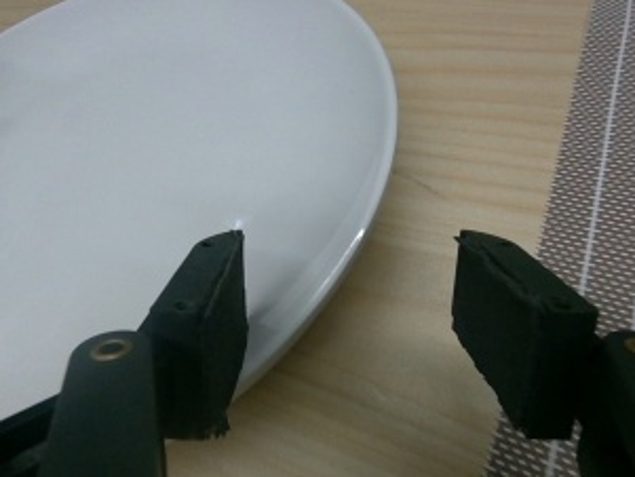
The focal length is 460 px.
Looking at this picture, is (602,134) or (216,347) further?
(602,134)

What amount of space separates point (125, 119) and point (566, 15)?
0.592ft

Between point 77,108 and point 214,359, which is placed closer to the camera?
point 214,359

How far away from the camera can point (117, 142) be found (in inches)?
7.09

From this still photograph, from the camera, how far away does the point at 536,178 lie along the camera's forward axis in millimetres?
143

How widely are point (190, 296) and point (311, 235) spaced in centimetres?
5.1

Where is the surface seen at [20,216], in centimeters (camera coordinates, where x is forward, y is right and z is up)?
(17.2, -11.4, 0.8)

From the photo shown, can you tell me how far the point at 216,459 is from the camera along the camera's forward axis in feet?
0.386

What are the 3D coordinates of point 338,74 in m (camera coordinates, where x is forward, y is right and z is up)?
(0.148, 0.007, 0.053)

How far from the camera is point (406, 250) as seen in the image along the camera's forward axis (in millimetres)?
139

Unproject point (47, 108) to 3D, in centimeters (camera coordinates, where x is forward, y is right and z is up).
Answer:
(19.4, -11.6, 5.6)

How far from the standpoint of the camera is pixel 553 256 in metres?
0.128

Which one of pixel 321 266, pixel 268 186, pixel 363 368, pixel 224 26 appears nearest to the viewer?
pixel 321 266

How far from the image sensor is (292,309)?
97 mm

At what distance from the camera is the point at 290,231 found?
0.404ft

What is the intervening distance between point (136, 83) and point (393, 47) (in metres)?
0.109

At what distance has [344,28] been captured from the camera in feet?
0.498

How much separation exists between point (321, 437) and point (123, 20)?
18.9 centimetres

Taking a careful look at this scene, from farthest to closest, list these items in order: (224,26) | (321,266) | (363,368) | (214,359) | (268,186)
1. (224,26)
2. (268,186)
3. (363,368)
4. (321,266)
5. (214,359)

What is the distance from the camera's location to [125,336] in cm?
6.6

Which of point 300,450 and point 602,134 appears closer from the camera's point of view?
point 300,450

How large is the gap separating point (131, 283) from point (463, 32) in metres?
0.159

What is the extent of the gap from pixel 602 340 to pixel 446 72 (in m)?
0.135
